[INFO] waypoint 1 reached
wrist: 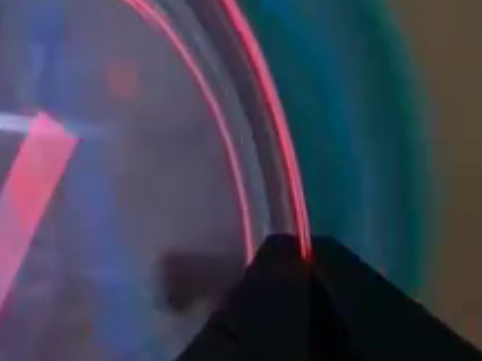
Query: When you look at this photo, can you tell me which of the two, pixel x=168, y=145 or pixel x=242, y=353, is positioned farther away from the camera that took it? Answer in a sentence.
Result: Checking pixel x=168, y=145 against pixel x=242, y=353, the farther from the camera turns out to be pixel x=168, y=145.
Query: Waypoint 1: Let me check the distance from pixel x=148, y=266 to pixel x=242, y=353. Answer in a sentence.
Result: The distance separating pixel x=148, y=266 and pixel x=242, y=353 is roughly 62 millimeters.
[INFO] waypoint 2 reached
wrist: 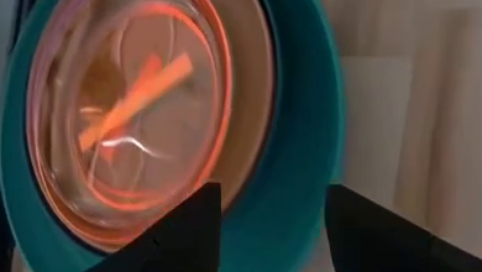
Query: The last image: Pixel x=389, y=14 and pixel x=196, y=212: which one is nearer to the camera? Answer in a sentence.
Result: Of pixel x=389, y=14 and pixel x=196, y=212, the lower depth value goes to pixel x=196, y=212.
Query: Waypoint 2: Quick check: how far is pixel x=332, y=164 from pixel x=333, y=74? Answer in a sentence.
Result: Going straight from pixel x=332, y=164 to pixel x=333, y=74 covers 39 millimeters.
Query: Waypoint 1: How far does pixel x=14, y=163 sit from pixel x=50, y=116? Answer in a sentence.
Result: Measured point to point, pixel x=50, y=116 and pixel x=14, y=163 are 12 millimeters apart.
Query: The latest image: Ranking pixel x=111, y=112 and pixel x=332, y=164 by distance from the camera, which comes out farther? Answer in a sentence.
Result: Comparing pixel x=111, y=112 with pixel x=332, y=164, the object at greater depth is pixel x=111, y=112.
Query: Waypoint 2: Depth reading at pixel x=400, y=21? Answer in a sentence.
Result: Pixel x=400, y=21 appears at a camera distance of 204 millimeters.
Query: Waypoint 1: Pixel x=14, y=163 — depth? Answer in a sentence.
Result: Pixel x=14, y=163 appears at a camera distance of 138 millimeters.
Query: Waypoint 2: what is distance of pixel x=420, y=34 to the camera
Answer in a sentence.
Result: The distance between the camera and pixel x=420, y=34 comes out to 199 millimeters.
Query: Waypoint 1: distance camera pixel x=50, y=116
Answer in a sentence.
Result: In camera coordinates, pixel x=50, y=116 has a depth of 135 millimeters.
